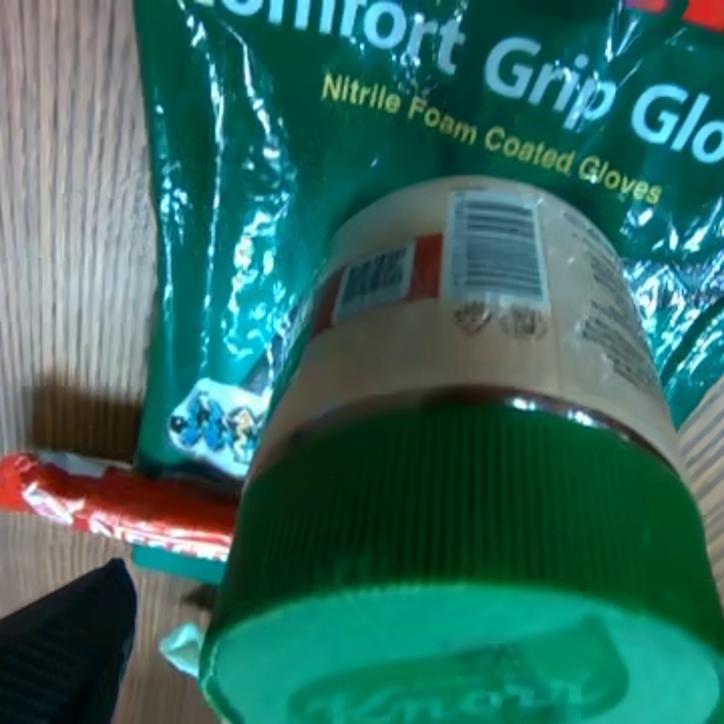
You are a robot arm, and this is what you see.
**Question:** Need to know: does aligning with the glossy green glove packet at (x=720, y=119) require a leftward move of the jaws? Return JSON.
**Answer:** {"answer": false}

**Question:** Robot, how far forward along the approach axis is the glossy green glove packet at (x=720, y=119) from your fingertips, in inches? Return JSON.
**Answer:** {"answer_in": 1.9}

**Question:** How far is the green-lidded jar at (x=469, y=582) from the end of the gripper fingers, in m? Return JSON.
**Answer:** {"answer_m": 0.035}

